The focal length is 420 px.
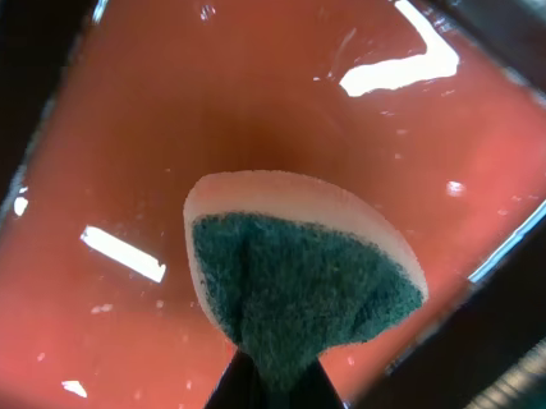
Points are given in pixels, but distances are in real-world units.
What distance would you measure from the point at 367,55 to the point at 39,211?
136 mm

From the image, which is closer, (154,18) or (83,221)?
(154,18)

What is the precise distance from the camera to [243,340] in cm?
7.3

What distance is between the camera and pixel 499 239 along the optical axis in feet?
0.539

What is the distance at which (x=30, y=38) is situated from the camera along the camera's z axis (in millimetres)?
119

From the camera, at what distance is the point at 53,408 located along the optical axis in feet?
0.670

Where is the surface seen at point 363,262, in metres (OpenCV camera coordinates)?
(0.017, 0.011, 0.078)

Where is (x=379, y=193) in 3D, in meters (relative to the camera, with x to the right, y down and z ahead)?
(0.040, -0.004, 0.157)

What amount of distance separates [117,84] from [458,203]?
13.2cm

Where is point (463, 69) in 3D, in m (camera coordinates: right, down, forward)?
(0.064, -0.045, 0.139)

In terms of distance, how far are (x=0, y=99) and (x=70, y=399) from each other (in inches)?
5.97

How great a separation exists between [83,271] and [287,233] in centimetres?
13.0

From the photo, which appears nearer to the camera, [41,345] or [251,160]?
[251,160]

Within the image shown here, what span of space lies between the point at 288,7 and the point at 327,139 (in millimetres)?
45

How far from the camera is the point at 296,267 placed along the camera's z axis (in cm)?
7.5

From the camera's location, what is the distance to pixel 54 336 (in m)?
0.187

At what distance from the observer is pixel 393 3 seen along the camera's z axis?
5.19 inches

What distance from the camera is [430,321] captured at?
179 millimetres

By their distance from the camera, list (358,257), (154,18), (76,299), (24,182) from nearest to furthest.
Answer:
1. (358,257)
2. (154,18)
3. (24,182)
4. (76,299)

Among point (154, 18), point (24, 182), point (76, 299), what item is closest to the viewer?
point (154, 18)

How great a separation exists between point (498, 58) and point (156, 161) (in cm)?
12.3

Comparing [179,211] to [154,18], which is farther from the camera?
[179,211]

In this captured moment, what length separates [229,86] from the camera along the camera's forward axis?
143 mm
